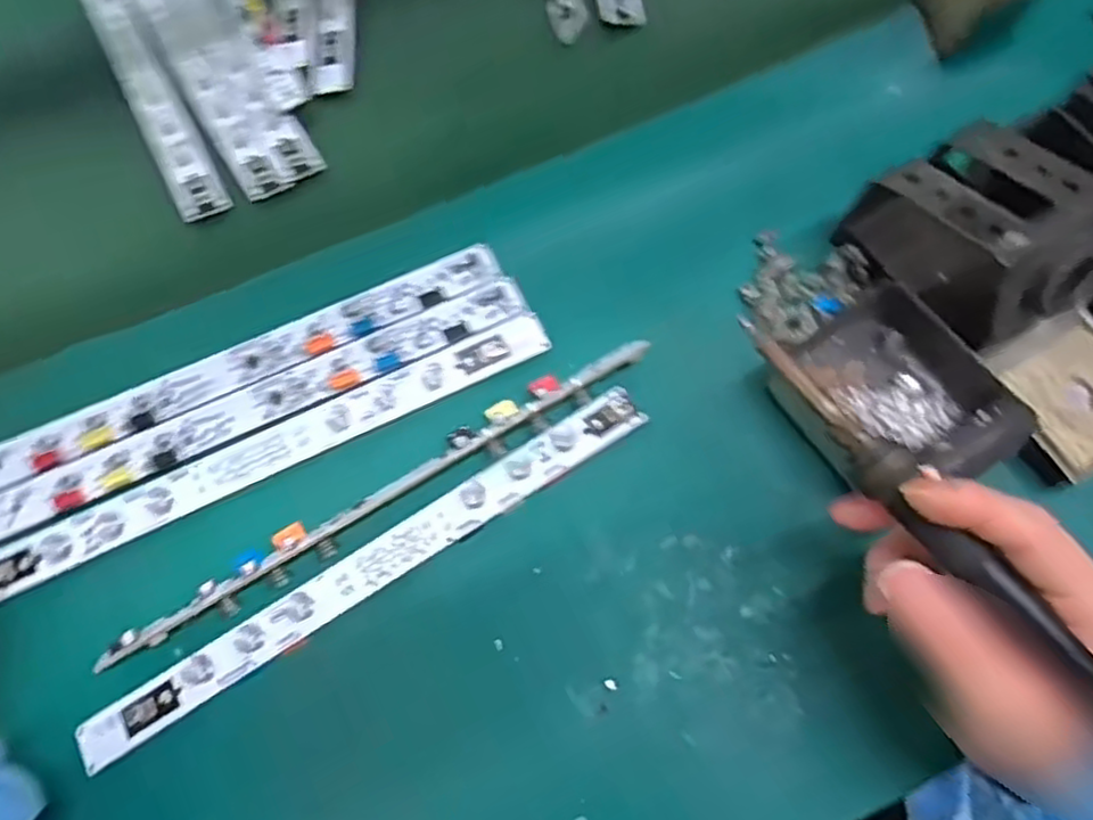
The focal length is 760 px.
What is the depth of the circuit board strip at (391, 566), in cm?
35.1
